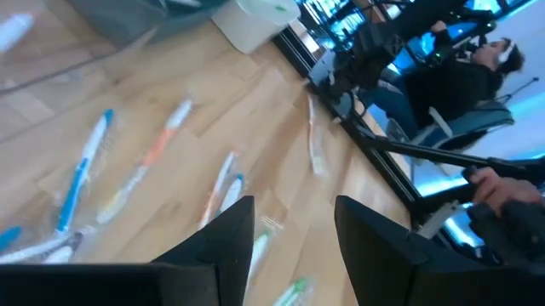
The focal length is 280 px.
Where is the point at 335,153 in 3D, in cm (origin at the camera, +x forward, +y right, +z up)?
(54.6, 12.2, 0.5)

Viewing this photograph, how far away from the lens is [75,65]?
0.866 feet

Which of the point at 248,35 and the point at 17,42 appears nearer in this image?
the point at 17,42

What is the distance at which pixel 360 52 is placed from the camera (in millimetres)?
509

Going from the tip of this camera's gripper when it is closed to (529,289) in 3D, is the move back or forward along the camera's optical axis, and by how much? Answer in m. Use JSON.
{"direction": "back", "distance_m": 0.074}

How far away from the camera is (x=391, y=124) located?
2.202m

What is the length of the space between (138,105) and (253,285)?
229 mm

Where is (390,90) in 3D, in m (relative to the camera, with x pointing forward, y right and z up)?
(1.974, 0.834, 0.469)

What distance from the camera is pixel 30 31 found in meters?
0.249

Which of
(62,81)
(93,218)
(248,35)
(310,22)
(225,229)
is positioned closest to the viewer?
(225,229)

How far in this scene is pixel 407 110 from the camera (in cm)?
204.8

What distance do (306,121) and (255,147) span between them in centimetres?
16.1

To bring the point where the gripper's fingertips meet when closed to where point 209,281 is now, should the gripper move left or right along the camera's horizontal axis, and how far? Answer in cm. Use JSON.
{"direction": "left", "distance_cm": 2.2}

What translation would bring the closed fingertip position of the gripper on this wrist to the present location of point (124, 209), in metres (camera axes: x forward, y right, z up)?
(0.132, -0.142, -0.028)

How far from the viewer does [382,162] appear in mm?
639

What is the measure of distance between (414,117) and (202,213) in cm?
214.0

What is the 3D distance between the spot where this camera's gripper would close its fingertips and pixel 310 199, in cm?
32.7

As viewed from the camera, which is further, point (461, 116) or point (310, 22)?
point (310, 22)

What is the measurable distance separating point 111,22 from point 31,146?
14.4cm

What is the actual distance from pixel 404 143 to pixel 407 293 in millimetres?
596

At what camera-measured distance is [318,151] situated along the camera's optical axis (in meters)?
0.501

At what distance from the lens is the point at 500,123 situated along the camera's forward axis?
189.6 centimetres

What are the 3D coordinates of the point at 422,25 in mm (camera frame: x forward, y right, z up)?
(466, 253, 224)

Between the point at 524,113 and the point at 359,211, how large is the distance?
4776mm

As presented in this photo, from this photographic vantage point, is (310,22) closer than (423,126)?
No

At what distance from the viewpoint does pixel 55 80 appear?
0.246 meters

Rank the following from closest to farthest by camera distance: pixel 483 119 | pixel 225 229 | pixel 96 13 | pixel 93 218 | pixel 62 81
pixel 225 229 < pixel 93 218 < pixel 62 81 < pixel 96 13 < pixel 483 119
